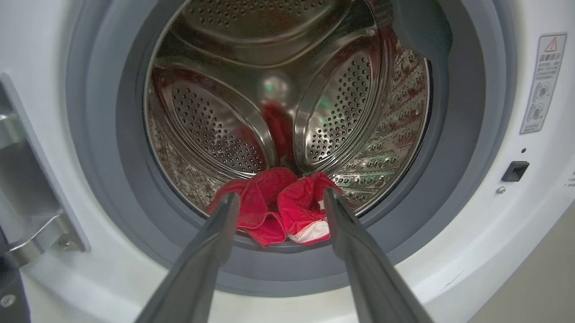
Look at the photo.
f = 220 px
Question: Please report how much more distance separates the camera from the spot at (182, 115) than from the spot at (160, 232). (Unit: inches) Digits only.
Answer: 9.7

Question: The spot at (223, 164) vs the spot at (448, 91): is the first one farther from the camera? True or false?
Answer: true

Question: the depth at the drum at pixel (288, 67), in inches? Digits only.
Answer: 17.0

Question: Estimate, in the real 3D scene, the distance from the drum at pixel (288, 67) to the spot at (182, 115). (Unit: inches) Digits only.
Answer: 8.8

